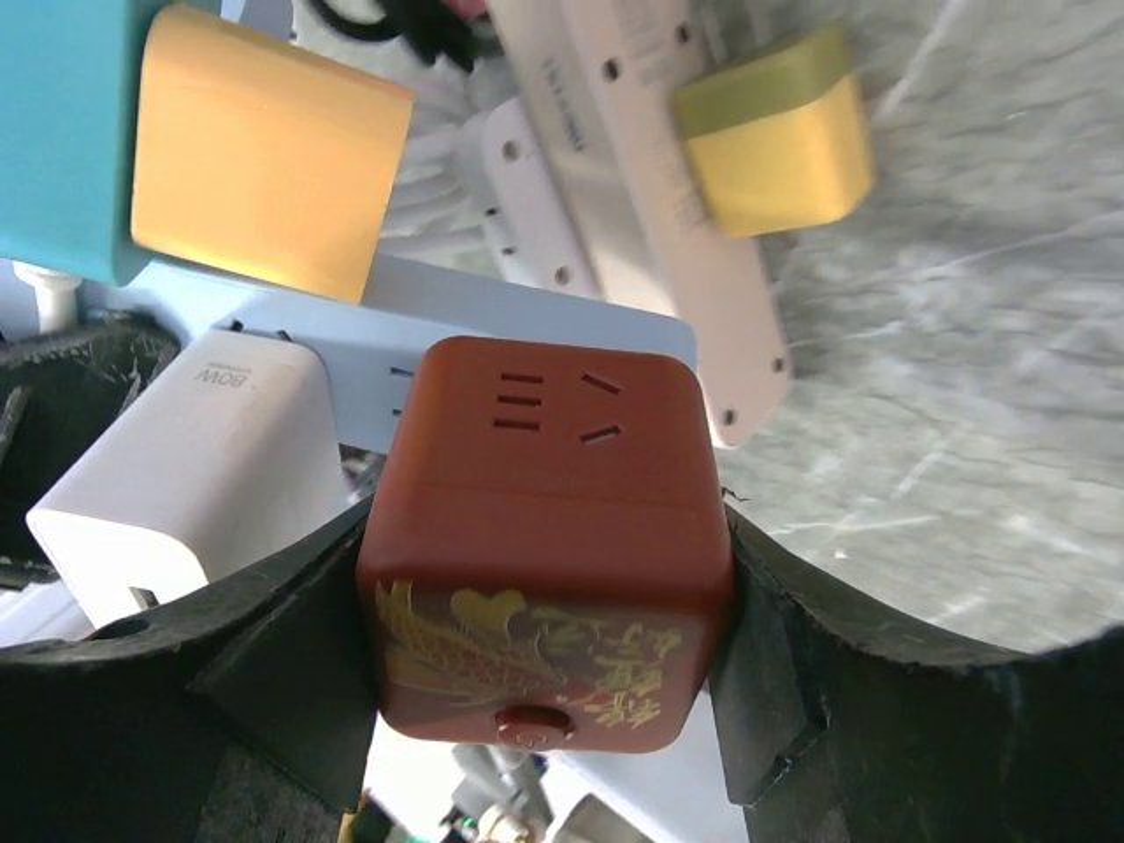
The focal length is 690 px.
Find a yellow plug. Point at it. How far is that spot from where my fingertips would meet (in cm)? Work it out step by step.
Where the fingertips would meet: pixel (551, 504), depth ≈ 14.9 cm
Yellow plug: pixel (775, 123), depth ≈ 17.0 cm
Ahead = object depth - fingertip depth = 17.0 - 14.9 = 2.1 cm
Right of the fingertips ≈ 5.5 cm
Down from the fingertips ≈ -9.1 cm
Straight-line distance = sqrt(ahead^2 + right^2 + down^2) = sqrt(2.1^2 + 5.5^2 + (-9.1)^2) = 10.8 cm
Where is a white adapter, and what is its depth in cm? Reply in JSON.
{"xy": [216, 473], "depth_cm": 12.7}
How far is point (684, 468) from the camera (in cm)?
10.8
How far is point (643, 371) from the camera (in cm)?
12.4
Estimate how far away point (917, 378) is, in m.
0.219
